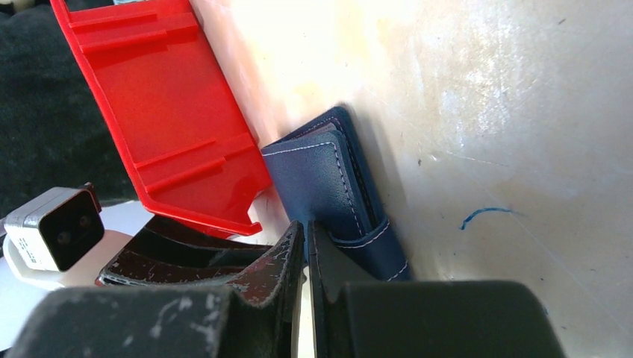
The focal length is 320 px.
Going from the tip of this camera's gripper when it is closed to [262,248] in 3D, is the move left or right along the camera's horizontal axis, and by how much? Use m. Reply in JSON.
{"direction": "left", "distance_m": 0.035}

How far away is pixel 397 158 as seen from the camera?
0.11m

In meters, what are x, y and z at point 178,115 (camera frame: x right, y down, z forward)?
(-0.087, -0.041, 0.202)

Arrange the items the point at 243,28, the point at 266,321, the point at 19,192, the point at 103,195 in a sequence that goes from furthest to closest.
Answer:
the point at 103,195
the point at 19,192
the point at 243,28
the point at 266,321

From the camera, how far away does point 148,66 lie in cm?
20.3

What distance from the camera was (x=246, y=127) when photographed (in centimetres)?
22.0

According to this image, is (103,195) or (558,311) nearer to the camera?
(558,311)

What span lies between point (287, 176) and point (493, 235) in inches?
3.68

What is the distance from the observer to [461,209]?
91 millimetres

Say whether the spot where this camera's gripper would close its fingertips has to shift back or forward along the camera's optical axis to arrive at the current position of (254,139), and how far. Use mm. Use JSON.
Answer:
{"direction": "forward", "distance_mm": 71}

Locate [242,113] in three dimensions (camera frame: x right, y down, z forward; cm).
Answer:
(-5.1, -4.6, 22.2)

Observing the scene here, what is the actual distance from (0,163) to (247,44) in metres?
0.41

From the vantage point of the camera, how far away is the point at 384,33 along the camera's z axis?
9.0 centimetres

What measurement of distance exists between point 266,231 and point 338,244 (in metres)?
0.18

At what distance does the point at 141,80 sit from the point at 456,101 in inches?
7.55

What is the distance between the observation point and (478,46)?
0.228 ft

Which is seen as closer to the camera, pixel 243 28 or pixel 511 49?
pixel 511 49

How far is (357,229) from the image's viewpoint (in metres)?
0.12

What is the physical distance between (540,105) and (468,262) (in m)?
0.05

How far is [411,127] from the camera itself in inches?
3.75

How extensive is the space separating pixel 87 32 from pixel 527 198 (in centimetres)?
23.6

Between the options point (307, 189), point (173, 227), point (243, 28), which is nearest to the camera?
point (307, 189)

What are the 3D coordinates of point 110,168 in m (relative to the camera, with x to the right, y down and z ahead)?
(-0.292, -0.018, 0.451)

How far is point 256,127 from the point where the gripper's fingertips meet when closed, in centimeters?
8.8

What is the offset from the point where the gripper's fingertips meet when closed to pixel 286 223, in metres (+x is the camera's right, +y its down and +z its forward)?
(-0.018, 0.010, 0.082)

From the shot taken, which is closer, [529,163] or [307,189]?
[529,163]

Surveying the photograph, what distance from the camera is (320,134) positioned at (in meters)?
0.12
